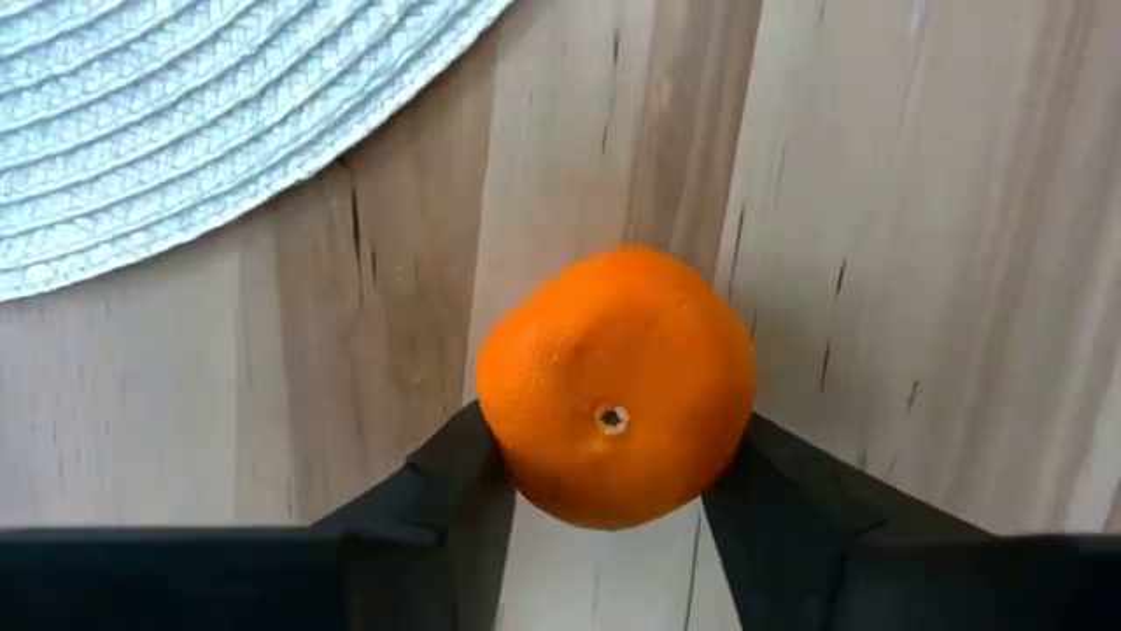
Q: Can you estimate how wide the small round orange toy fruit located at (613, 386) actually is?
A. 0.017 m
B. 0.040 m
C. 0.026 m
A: B.
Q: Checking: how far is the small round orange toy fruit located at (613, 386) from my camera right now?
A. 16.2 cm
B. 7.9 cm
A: B.
